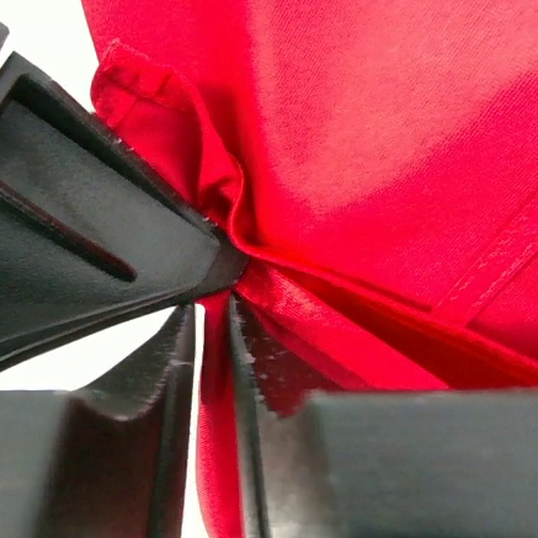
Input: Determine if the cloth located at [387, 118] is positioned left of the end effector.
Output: no
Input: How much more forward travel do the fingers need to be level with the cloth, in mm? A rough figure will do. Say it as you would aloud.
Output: twenty-one millimetres
